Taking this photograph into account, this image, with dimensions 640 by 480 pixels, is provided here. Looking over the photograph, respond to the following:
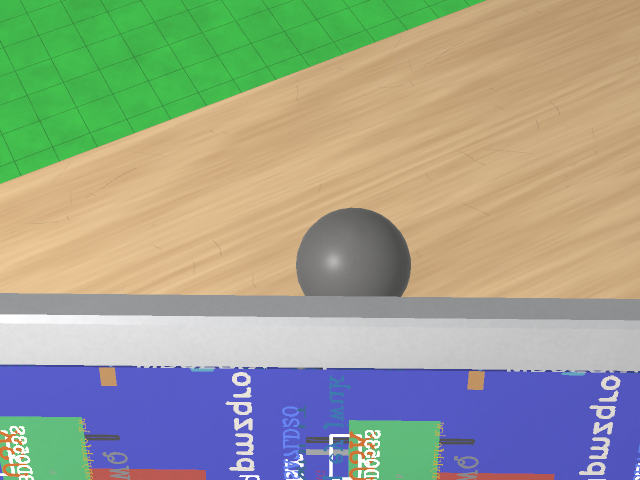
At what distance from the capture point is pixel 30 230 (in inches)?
16.33

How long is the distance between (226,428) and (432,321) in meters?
0.039

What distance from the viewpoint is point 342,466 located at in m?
0.184

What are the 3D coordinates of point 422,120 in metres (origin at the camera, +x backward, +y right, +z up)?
(-0.446, 0.042, 0.049)

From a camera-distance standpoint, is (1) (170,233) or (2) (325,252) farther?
(1) (170,233)

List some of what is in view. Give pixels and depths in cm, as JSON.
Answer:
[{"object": "ball", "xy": [353, 256], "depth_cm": 36.0}]

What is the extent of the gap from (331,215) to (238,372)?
20.2 cm

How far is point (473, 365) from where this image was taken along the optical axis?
0.173 meters

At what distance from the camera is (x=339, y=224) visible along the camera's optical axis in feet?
1.203

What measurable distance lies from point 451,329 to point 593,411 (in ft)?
0.093

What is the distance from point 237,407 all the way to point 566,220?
26.3 centimetres

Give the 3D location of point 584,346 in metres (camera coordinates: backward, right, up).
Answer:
(-0.171, 0.041, -0.017)

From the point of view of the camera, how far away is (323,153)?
43.6cm

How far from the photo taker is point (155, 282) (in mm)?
400

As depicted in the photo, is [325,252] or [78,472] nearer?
[78,472]

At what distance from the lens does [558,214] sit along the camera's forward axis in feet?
1.368

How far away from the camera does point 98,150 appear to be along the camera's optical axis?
43.8 centimetres

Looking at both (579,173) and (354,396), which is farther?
(579,173)
